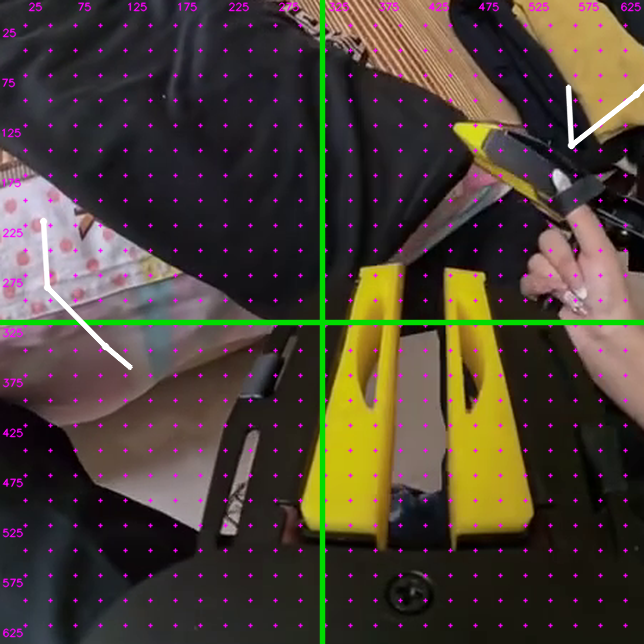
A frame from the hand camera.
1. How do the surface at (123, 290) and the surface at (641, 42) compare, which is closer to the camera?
From the camera's viewpoint, the closer of the surface at (123, 290) and the surface at (641, 42) is the surface at (123, 290).
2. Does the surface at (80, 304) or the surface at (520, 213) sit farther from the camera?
Out of the surface at (80, 304) and the surface at (520, 213), the one further from the camera is the surface at (520, 213).
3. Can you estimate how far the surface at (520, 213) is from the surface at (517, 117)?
The vector from the surface at (517, 117) to the surface at (520, 213) has a length of 171 millimetres.
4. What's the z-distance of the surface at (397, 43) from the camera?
The scene depth at the surface at (397, 43) is 435 millimetres.
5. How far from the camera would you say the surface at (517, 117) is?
Measured from the camera, the surface at (517, 117) is 479 millimetres away.
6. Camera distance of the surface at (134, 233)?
The camera's distance to the surface at (134, 233) comes out to 283 millimetres.
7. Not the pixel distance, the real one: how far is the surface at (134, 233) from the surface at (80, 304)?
The surface at (80, 304) lies at a distance from the surface at (134, 233) of about 68 millimetres.
